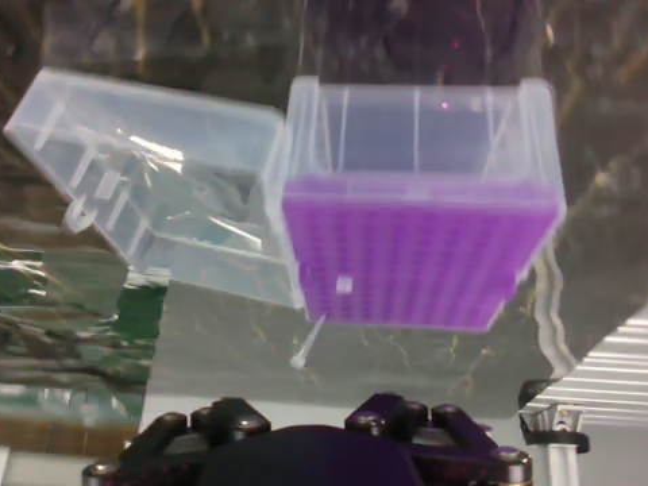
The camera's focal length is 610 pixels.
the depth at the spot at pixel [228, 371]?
Around 60.4 cm

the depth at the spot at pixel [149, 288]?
Around 39.3 cm

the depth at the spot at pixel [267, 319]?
Around 43.6 cm

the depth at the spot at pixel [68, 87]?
Around 19.5 cm

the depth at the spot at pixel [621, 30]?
Around 16.6 cm

